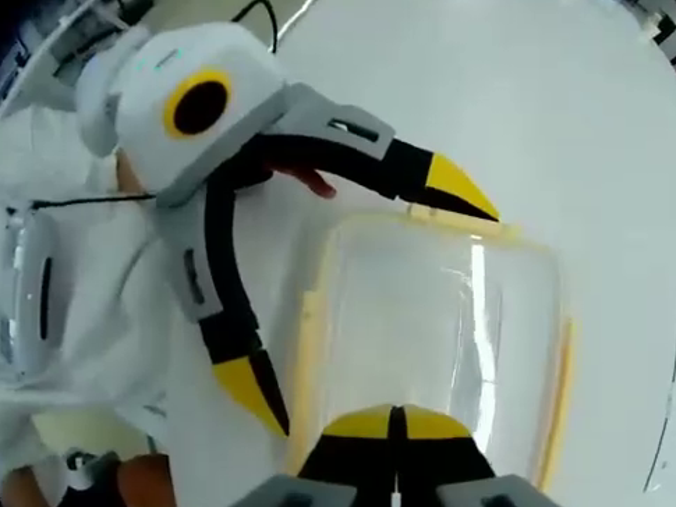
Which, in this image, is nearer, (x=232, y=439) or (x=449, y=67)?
(x=232, y=439)

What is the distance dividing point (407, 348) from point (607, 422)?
23.8 centimetres

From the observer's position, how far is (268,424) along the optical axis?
120 mm

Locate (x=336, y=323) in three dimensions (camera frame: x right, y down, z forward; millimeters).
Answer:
(-2, 49, 201)

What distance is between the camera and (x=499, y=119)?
0.793 ft

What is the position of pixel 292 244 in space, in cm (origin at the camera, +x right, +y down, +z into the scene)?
(-3.4, -0.7, 21.6)

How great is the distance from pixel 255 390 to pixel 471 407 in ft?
0.519

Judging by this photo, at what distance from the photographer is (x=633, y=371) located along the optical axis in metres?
0.170

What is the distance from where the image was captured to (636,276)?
0.194m

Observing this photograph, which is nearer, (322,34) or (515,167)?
(515,167)

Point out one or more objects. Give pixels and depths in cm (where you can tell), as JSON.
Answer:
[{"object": "box", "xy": [442, 318], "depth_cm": 19.8}, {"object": "yellow latch", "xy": [561, 387]}]

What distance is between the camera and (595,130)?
0.796 ft

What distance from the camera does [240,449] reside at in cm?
18.0

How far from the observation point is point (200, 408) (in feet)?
0.618

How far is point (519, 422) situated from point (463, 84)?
0.332 m

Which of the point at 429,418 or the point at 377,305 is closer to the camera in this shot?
the point at 429,418

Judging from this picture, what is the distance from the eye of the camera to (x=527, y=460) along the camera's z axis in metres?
0.163

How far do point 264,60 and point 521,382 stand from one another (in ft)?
0.859
